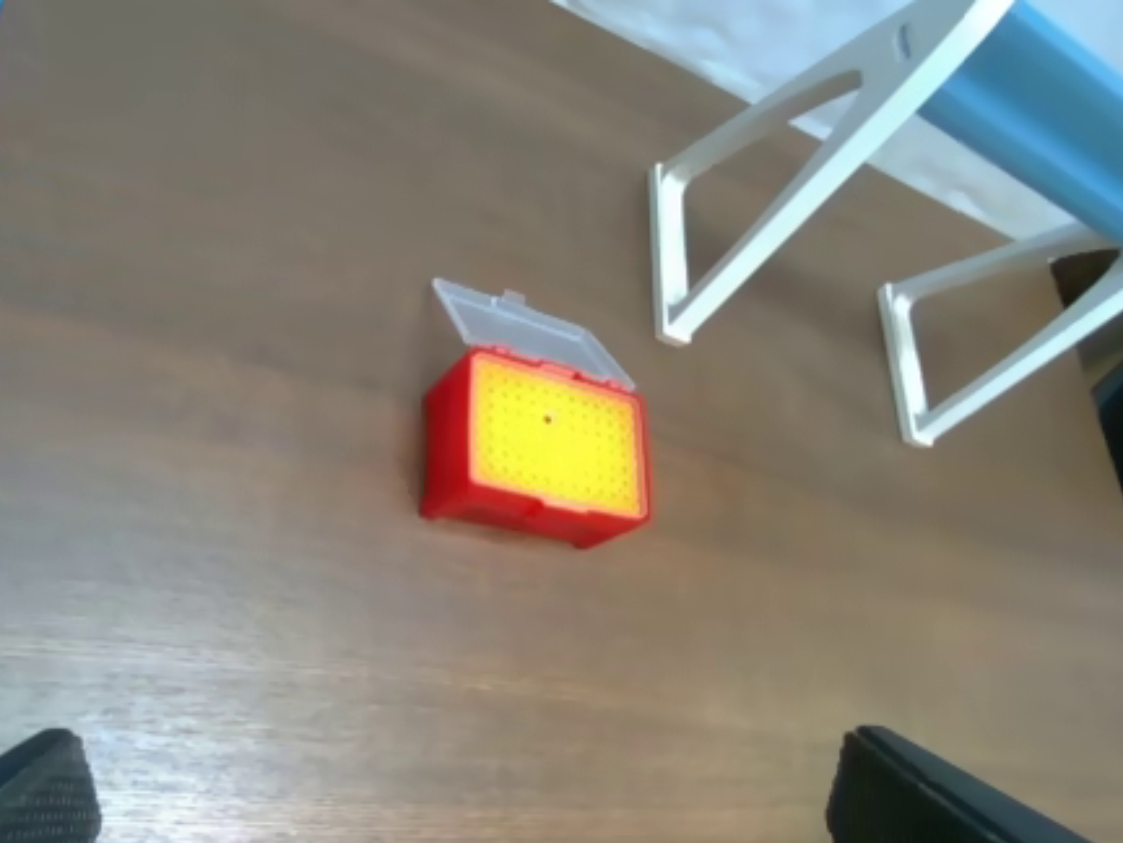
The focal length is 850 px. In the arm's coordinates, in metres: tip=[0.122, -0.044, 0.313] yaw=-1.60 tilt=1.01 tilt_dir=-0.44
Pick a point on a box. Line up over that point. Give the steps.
Box: at (539, 451)
Going straight down, the gripper lands at: (68, 813)
Offset right in the picture ≈ 0.199 m
Offset up in the picture ≈ 0.199 m
Picture right, in the arm's axes = (cos(yaw), sin(yaw)) = (cos(-1.60), sin(-1.60)) = (-0.029, -1.000)
Picture up, in the arm's axes = (-sin(yaw), cos(yaw)) = (1.000, -0.029)
Move = offset right × picture right + offset up × picture up = 0.199 × (-0.029, -1.000) + 0.199 × (1.000, -0.029) = (0.193, -0.205) m
New position = tip + move = (0.122, -0.044) + (0.193, -0.205) = (0.315, -0.249) m
Length of the move = √(0.193² + (-0.205)²) = 0.282 m
Lined up before moving (within 0.02 m)? 0.282 ≥ 0.02, so no
